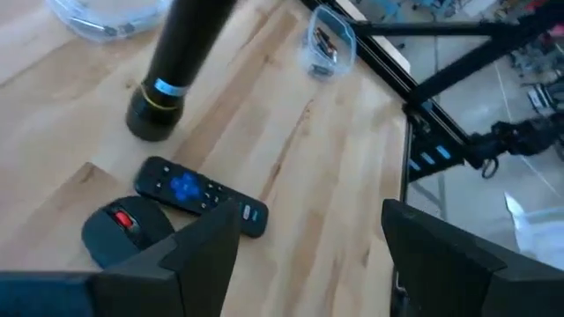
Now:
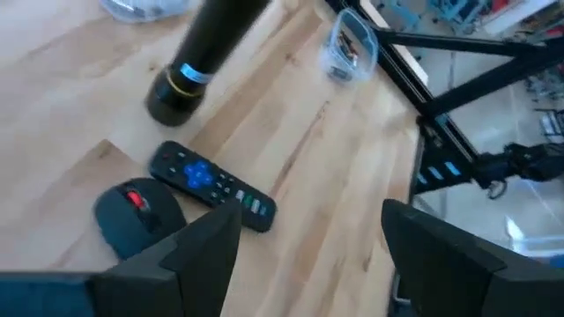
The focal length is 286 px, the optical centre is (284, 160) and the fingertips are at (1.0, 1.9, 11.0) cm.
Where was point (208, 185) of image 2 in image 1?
[196, 196]
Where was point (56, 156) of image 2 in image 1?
[38, 183]
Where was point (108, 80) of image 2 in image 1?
[84, 103]
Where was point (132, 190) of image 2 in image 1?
[120, 210]
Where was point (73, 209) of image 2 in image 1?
[61, 233]
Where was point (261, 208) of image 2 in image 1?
[252, 213]
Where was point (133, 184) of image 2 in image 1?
[120, 204]
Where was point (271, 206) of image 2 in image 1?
[263, 210]
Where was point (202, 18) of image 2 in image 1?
[169, 31]
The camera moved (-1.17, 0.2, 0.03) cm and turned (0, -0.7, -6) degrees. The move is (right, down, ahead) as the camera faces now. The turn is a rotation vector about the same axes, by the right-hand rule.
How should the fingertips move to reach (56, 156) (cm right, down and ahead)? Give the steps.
Same point in image 1: (38, 183)
Lens distortion: small, but the point shifts too little to triangulate reliably
Depth by eye ≈ 23.0 cm
Right of the camera ≈ -18.5 cm
Down from the camera ≈ -0.3 cm
Offset = (right, down, depth) − fingertips = (-18.5, -0.3, 23.0) − (1.0, 1.9, 11.0) = (-19.5, -2.2, 12.0) cm
Is that point where the fingertips would close? no
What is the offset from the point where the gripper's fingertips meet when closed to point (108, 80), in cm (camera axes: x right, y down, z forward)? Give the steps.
Same point in image 1: (84, 103)
Lens distortion: small, but the point shifts too little to triangulate reliably
Depth by eye ≈ 27.4 cm
Right of the camera = (x − centre x) × depth ÷ focal length = (108 − 284) × 27.4 ÷ 286 = -16.9 cm
Down from the camera = (y − centre y) × depth ÷ focal length = (80 − 160) × 27.4 ÷ 286 = -7.7 cm
Offset = (right, down, depth) − fingertips = (-16.9, -7.7, 27.4) − (1.0, 1.9, 11.0) = (-17.9, -9.6, 16.4) cm
Is that point where the fingertips would close? no
